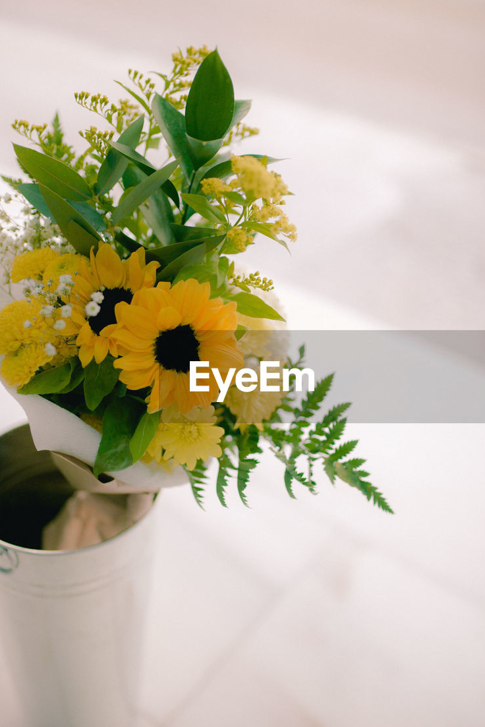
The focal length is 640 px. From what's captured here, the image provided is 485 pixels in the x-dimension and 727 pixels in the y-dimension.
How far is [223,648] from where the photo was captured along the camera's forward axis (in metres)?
1.16

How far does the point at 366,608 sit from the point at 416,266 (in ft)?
5.50

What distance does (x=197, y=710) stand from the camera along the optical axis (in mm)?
1057

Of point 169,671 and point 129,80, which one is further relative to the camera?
point 129,80

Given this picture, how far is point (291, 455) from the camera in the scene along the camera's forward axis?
25.3 inches

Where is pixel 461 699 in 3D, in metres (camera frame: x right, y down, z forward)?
(0.38, 0.59, 1.10)

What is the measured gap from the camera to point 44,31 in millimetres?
4973

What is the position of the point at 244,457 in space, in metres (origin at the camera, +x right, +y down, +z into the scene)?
(0.00, 0.09, 0.64)

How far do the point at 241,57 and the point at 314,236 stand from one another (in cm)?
220

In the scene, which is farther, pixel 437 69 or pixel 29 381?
pixel 437 69

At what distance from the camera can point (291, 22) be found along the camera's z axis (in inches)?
187

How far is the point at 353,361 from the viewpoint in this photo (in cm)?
195

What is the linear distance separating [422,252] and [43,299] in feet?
7.75

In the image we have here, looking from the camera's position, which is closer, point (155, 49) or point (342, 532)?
point (342, 532)

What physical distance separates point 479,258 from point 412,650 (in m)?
1.90

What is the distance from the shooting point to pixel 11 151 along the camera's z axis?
3.03m

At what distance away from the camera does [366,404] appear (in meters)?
1.78

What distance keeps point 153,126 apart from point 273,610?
3.07 ft

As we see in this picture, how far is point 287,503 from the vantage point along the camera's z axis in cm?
147

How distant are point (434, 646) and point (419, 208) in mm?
2301

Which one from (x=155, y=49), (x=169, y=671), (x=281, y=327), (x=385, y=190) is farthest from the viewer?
(x=155, y=49)

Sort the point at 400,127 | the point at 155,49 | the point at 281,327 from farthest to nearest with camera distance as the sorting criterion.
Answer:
the point at 155,49
the point at 400,127
the point at 281,327

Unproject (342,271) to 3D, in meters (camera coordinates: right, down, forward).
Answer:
(0.39, -0.36, 2.49)
